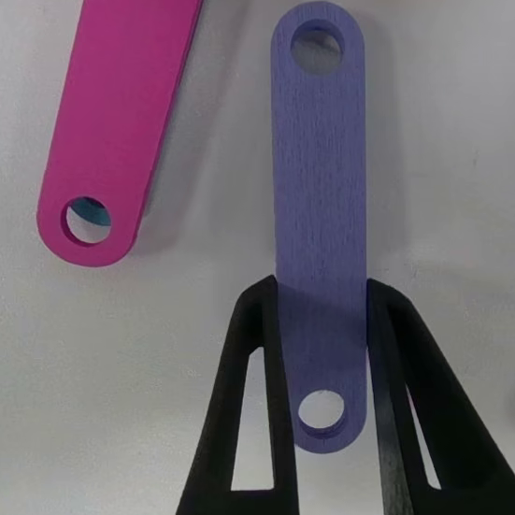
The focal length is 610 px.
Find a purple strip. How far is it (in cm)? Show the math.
Position in the image: (321, 159)
Endpoints: (275, 228), (366, 227)
Apparent size = √((366 − 275)² + (228 − 227)²) = 91 px
Physical size ≈ 1.7 cm
Depth = focal length × physical size / apparent size = 610 × 1.7 / 91 = 11.4 cm
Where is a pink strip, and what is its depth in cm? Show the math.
Position in the image: (116, 122)
Endpoints: (59, 109), (164, 133)
Apparent size = √((164 − 59)² + (133 − 109)²) = 108 px
Physical size ≈ 2.1 cm
Depth = focal length × physical size / apparent size = 610 × 2.1 / 108 = 11.9 cm
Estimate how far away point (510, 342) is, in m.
0.143
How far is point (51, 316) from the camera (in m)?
0.135
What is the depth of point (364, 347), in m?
0.122
